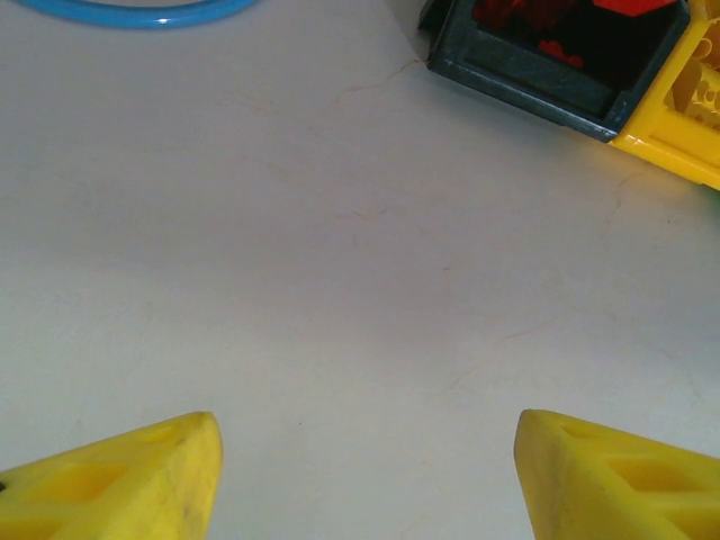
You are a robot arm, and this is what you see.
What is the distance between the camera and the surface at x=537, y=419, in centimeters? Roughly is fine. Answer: 8
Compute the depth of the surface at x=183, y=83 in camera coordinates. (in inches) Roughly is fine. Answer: 8
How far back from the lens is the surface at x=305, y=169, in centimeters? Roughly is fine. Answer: 21
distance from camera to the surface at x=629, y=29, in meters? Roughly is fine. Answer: 0.25
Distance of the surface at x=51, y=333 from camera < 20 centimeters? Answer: yes
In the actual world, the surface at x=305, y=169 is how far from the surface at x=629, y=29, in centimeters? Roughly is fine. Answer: 21
